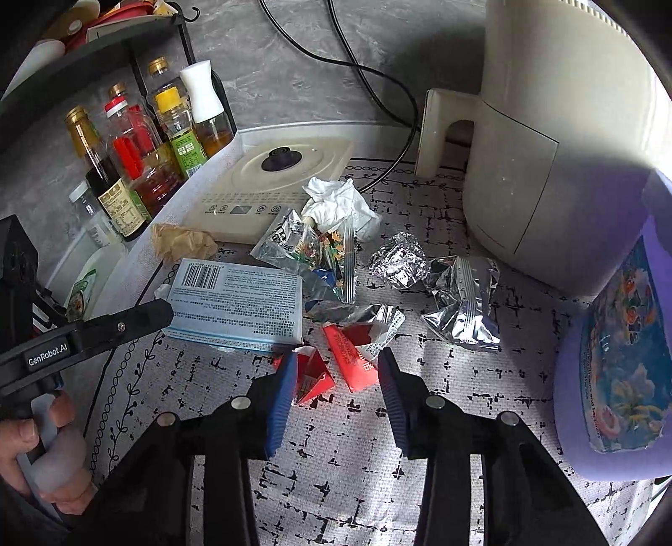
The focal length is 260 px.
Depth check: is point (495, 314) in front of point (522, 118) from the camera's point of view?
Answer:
nope
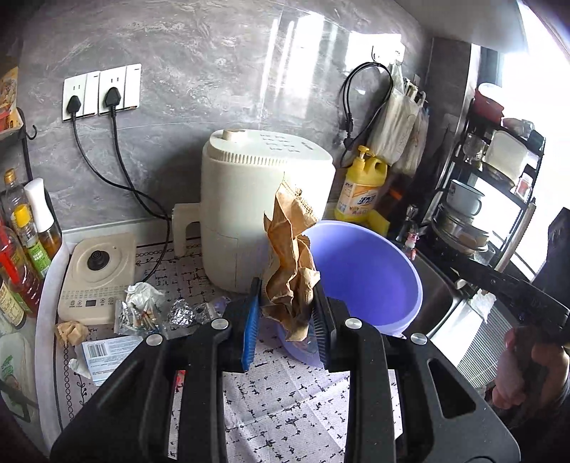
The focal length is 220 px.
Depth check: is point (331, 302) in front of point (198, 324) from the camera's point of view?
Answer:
yep
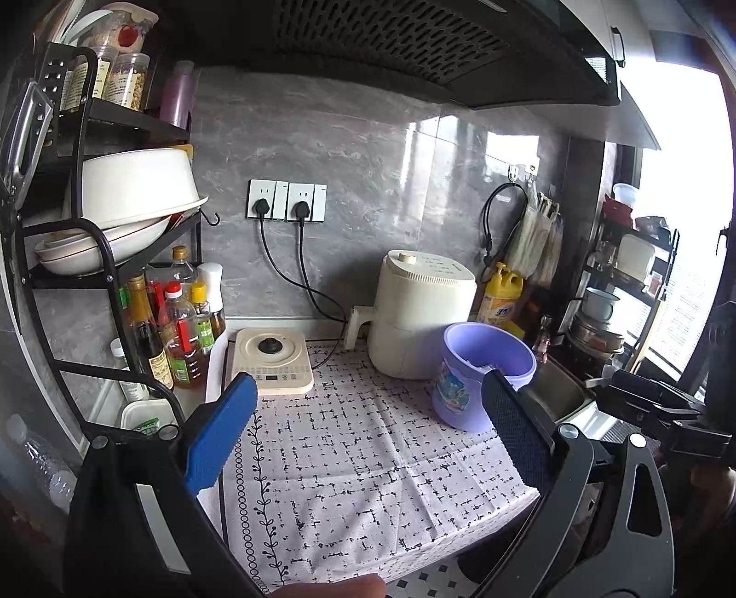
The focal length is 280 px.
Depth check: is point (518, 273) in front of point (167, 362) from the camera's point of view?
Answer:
nope
